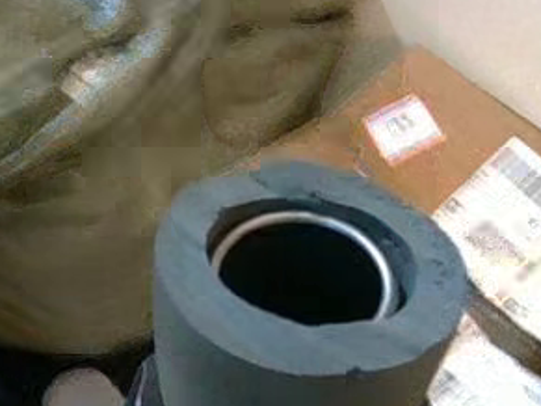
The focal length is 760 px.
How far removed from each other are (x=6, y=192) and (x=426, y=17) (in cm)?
44.6

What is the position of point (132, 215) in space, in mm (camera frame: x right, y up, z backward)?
(-132, -13, -698)

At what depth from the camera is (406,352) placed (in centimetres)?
6.2

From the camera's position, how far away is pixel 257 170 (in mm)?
77

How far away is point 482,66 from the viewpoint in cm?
75.1

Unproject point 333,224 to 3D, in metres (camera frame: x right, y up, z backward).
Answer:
(0.006, -0.002, -0.074)

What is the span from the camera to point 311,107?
33.19 inches

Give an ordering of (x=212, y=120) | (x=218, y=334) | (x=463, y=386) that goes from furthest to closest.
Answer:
(x=212, y=120), (x=463, y=386), (x=218, y=334)

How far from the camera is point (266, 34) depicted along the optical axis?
72.1 cm

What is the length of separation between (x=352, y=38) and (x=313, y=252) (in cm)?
81.5

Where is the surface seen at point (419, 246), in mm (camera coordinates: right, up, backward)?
(14, -4, -70)

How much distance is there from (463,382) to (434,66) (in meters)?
0.321

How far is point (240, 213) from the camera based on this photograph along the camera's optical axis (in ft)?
0.239

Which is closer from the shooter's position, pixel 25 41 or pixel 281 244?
pixel 281 244

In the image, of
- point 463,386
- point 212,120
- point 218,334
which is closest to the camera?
point 218,334

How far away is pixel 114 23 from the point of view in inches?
25.11

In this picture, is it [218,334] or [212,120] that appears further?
[212,120]

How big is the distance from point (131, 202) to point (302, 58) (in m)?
0.232

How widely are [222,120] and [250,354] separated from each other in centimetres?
67.8

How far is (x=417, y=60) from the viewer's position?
776mm

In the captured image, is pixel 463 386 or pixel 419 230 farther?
pixel 463 386

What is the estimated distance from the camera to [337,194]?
0.247 ft

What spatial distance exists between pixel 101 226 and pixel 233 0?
9.31 inches
